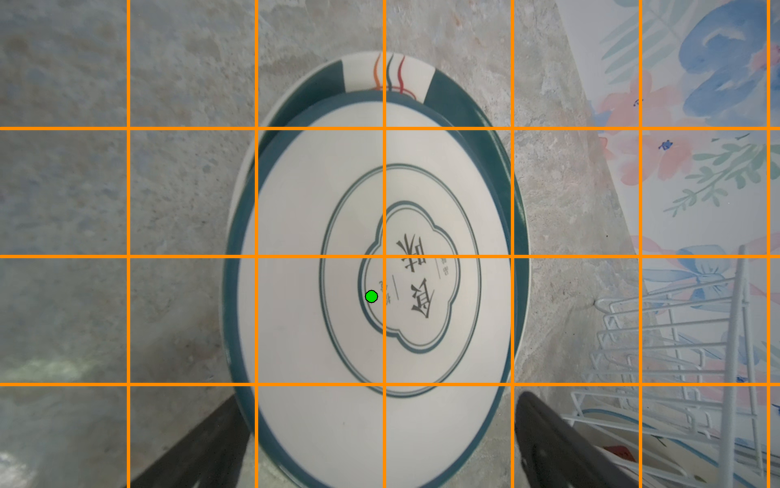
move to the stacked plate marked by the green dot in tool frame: 4 millimetres to the left / 11 millimetres up / 47 millimetres forward
